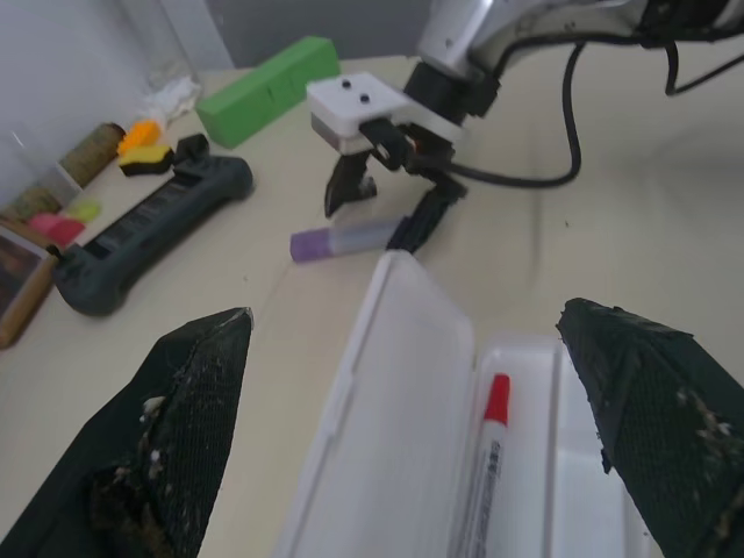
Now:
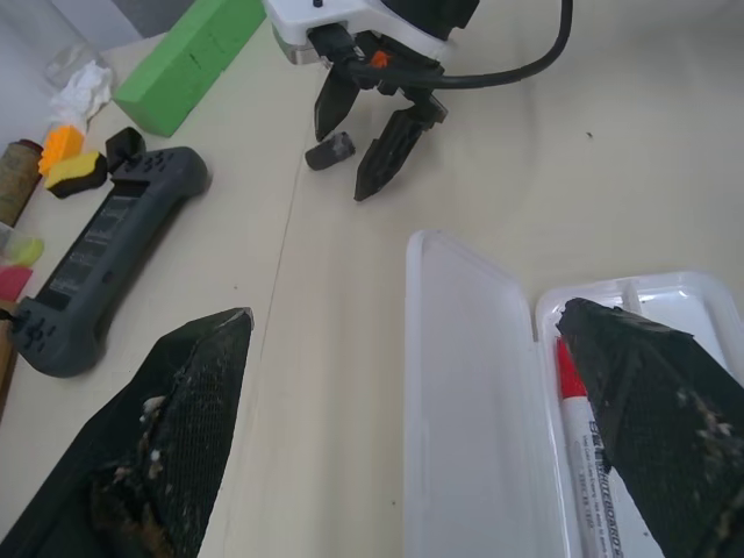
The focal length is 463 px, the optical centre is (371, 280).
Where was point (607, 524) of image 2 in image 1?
[485, 524]
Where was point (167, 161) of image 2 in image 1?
[223, 166]
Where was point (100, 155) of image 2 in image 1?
[170, 149]
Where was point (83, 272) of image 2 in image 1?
[127, 235]
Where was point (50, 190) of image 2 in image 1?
[121, 167]
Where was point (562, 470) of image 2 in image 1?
[462, 474]
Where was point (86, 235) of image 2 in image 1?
[139, 208]
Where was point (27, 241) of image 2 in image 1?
[89, 202]
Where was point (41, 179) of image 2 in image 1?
[116, 157]
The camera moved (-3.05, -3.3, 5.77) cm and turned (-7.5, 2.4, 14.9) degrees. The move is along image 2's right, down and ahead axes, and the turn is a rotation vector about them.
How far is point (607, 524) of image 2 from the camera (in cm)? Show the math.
Match in image 1: (485, 524)
Lens distortion: small
Corrected for the turn = (485, 524) rotated by (7.5, -2.4, -14.9) degrees = (507, 418)
Shift in y = 418 - 524 = -106 px
Pixels from centre = 418 - 280 = 138 px
Depth = (focal length × move down - pixels from centre × move ahead) / shift = (463 × (-3.3) - 138 × 5.77) / (-106) = (-1527.9 - 796.26) / (-106) = -2324.16 / (-106) = 21.9 cm
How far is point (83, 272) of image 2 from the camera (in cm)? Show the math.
Match in image 1: (127, 235)
Lens distortion: small
Corrected for the turn = (127, 235) rotated by (7.5, -2.4, -14.9) degrees = (87, 242)
Shift in y = 242 - 272 = -30 px
Pixels from centre = 242 - 280 = -38 px
Depth = (focal length × move down - pixels from centre × move ahead) / shift = (463 × (-3.3) - (-38) × 5.77) / (-30) = (-1527.9 - (-219.26)) / (-30) = -1308.64 / (-30) = 43.6 cm
